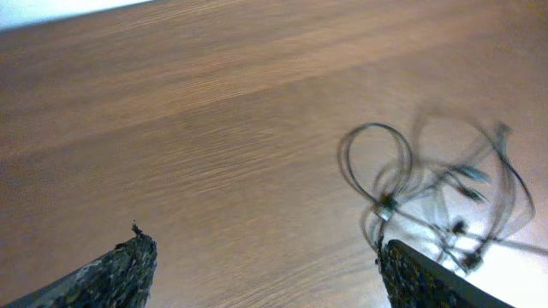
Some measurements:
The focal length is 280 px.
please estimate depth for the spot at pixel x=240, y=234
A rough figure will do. About 35 centimeters.
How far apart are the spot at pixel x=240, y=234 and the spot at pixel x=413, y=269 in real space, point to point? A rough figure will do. About 29 centimeters.
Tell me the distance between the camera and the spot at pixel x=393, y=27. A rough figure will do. About 40 centimeters.
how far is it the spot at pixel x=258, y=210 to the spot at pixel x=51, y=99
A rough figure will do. About 28 centimeters.
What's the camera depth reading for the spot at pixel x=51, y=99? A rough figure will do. About 33 centimeters.
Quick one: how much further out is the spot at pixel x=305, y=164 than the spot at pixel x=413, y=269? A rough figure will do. About 29 centimeters.
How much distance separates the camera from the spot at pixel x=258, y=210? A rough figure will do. About 35 centimeters.
